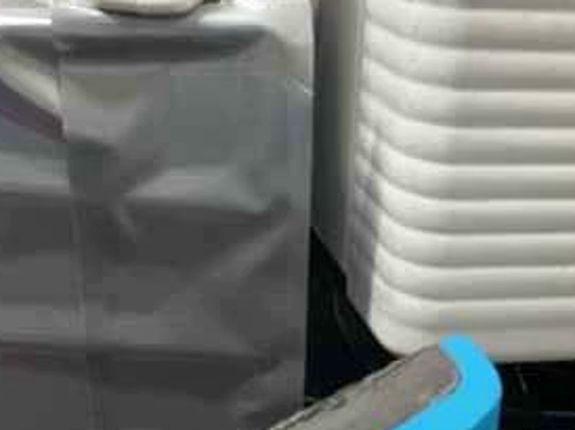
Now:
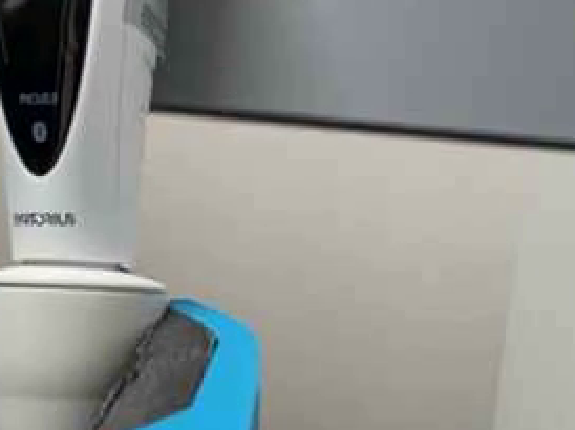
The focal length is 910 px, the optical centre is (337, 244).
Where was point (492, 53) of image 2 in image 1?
out of view
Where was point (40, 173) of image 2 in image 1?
out of view
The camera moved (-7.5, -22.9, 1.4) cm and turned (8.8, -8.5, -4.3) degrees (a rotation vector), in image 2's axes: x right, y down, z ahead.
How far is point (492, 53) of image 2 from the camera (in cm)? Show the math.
Same point in image 1: out of view, so can't triangulate
Depth by eye: about 19.2 cm
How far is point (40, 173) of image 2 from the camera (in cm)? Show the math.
Same point in image 1: out of view, so can't triangulate
Depth by eye: about 12.3 cm
